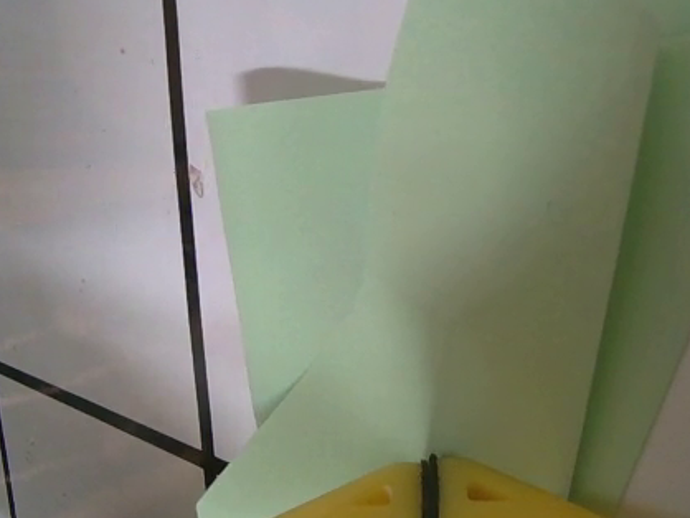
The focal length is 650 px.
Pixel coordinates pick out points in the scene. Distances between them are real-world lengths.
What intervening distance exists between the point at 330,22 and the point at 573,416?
2.46 inches

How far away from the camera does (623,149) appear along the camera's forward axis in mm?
68

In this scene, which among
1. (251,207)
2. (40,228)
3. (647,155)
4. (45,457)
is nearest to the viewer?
(647,155)

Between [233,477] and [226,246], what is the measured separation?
0.045 metres

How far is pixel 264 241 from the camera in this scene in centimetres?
11.0

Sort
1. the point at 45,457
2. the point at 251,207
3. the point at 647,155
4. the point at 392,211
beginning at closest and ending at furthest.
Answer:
the point at 647,155 < the point at 392,211 < the point at 251,207 < the point at 45,457

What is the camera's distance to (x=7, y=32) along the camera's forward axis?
15.5 centimetres

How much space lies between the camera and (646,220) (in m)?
0.068

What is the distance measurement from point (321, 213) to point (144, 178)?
0.152 feet

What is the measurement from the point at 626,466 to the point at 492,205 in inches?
1.38

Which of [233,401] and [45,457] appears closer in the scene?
[233,401]

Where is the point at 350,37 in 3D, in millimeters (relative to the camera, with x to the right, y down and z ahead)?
(1, -31, 91)

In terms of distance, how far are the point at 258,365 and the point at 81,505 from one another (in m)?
0.090

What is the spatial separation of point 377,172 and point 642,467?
0.051m

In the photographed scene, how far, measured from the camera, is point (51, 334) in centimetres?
16.8

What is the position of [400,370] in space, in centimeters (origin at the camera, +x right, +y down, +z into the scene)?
(0.8, 1.6, 9.3)

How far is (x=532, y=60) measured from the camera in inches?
2.86

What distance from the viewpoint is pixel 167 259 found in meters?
0.130

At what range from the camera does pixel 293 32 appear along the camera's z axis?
3.84 inches

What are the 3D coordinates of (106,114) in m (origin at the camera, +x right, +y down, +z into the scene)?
(-0.047, -0.029, 0.134)

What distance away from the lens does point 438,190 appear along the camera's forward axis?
8.4 centimetres

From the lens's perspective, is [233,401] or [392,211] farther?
[233,401]

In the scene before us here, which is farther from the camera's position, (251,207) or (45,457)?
(45,457)
